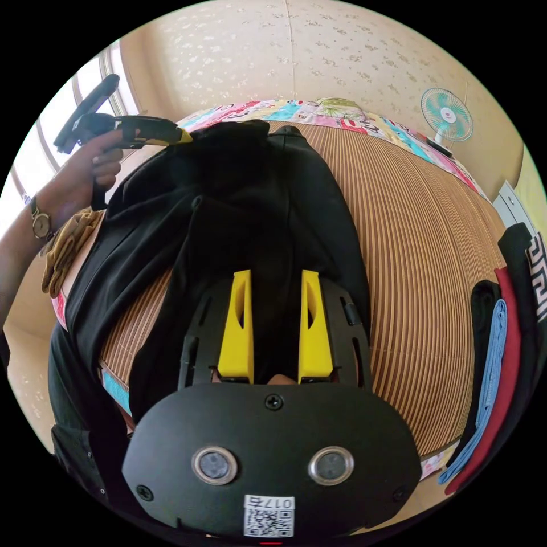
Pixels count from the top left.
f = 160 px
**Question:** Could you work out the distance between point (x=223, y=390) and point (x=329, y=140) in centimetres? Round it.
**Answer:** ~56 cm.

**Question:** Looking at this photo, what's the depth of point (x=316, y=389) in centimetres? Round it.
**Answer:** ~5 cm.

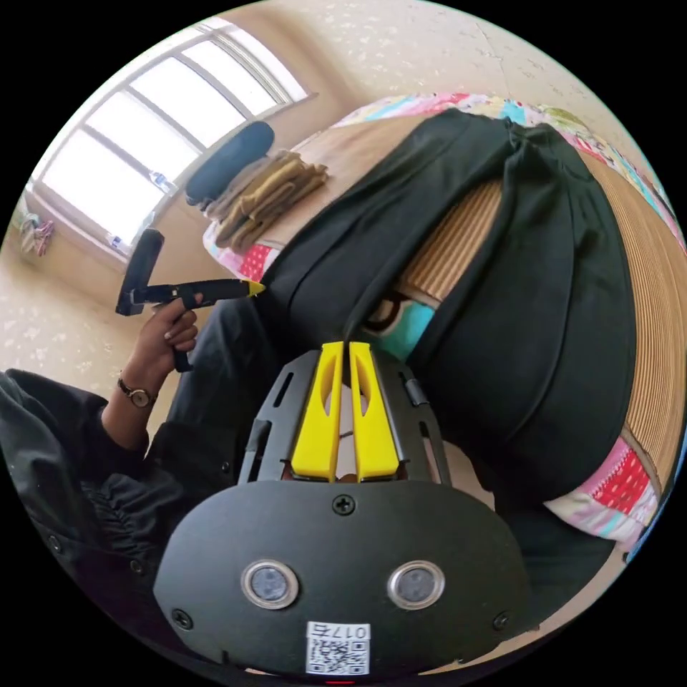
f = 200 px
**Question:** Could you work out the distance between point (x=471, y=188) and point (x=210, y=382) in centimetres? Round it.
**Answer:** ~53 cm.

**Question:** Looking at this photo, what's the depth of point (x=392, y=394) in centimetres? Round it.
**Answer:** ~8 cm.

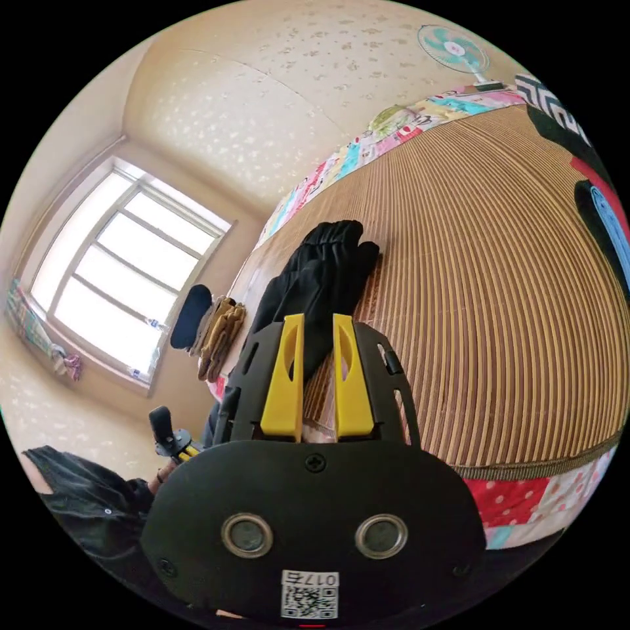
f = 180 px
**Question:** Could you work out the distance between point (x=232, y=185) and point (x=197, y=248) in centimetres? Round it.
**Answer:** ~83 cm.

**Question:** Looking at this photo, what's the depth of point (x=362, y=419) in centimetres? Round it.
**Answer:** ~6 cm.

